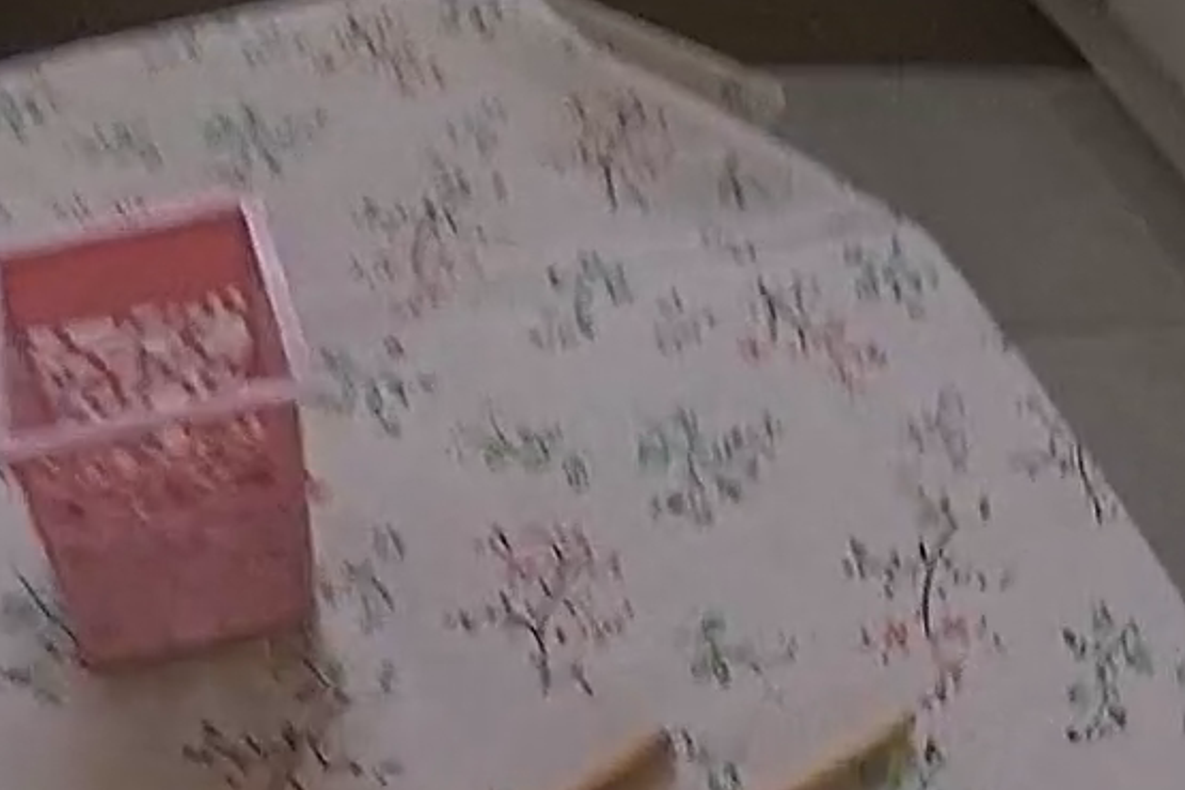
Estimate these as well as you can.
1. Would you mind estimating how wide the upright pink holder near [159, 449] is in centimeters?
Around 7.1cm, I'd say.
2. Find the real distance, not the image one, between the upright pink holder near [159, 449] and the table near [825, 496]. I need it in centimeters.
I'd say 21.7cm.
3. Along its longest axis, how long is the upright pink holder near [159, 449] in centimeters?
Somewhere around 12.1cm.
